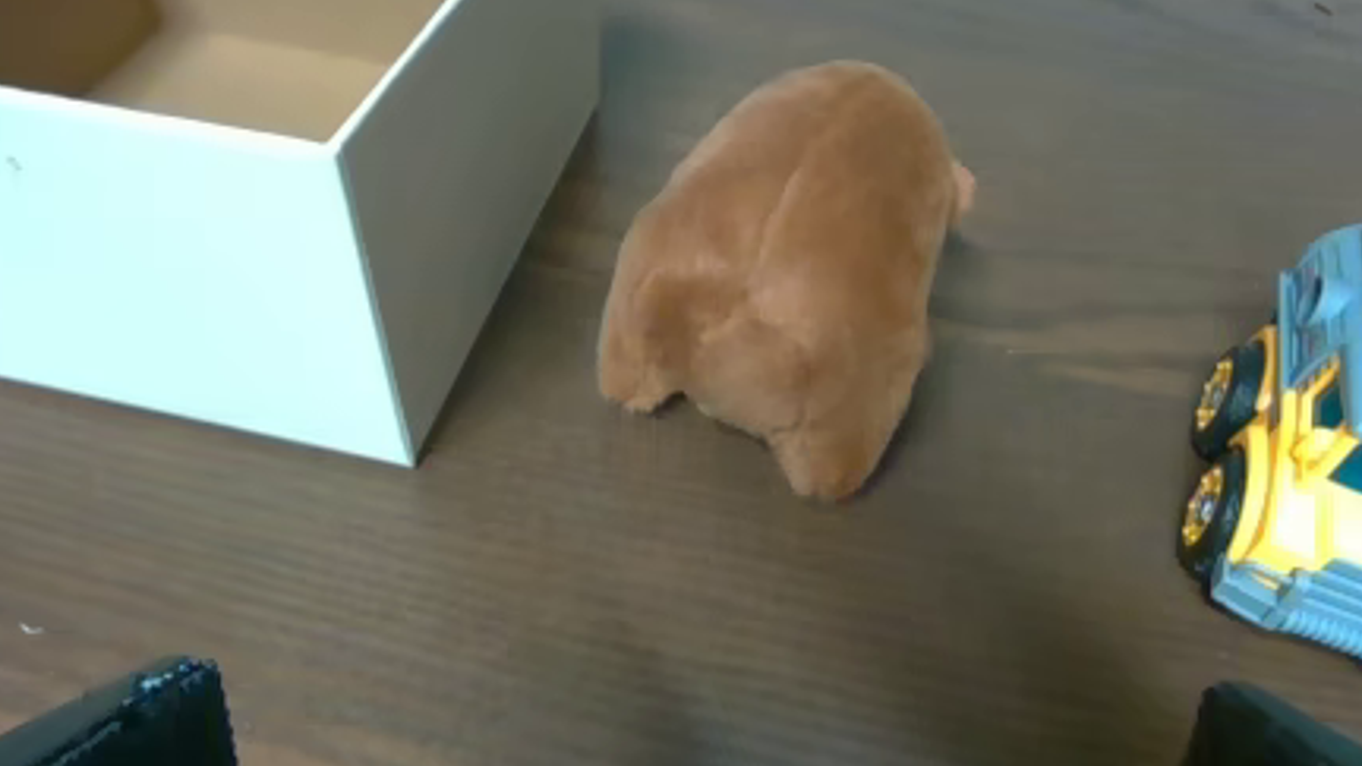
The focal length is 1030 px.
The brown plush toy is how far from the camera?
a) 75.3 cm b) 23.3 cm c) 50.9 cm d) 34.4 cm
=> b
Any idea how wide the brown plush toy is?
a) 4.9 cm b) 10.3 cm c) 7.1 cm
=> c
